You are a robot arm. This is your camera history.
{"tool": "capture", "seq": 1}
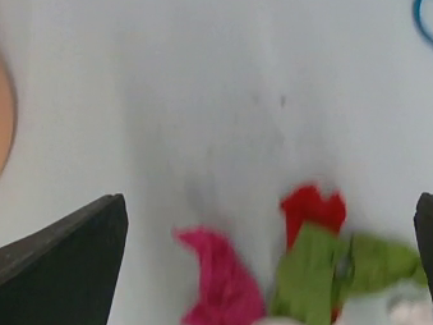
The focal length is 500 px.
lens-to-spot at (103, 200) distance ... 14.3 centimeters
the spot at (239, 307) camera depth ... 35.6 centimeters
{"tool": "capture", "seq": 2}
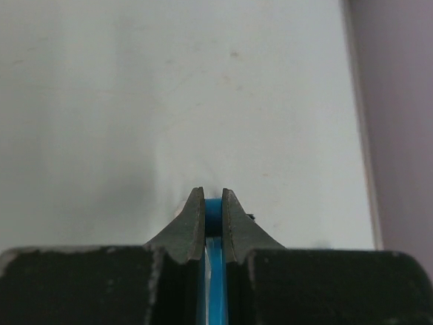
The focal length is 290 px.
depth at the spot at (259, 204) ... 26.8 centimeters
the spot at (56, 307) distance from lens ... 3.1 centimeters
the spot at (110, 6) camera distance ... 24.8 centimeters
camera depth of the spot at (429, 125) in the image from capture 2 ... 34.8 centimeters
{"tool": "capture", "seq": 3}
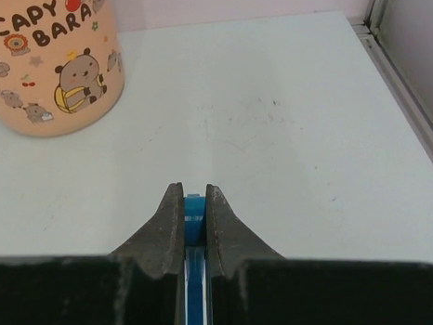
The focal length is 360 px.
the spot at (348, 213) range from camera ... 41.5 centimeters
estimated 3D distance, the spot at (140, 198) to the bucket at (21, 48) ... 21.5 centimeters
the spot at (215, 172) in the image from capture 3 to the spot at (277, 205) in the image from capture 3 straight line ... 8.8 centimeters
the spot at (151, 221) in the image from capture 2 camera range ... 22.4 centimeters
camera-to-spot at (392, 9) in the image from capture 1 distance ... 39.1 centimeters
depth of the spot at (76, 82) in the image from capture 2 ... 22.2 centimeters
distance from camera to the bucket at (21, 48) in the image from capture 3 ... 38.0 centimeters
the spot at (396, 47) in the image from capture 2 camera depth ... 39.2 centimeters
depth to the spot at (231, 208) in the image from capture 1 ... 38.8 centimeters
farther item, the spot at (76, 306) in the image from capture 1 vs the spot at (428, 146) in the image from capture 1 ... the spot at (428, 146) in the image from capture 1
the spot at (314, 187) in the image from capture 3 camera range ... 43.8 centimeters
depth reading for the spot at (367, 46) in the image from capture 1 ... 38.9 centimeters
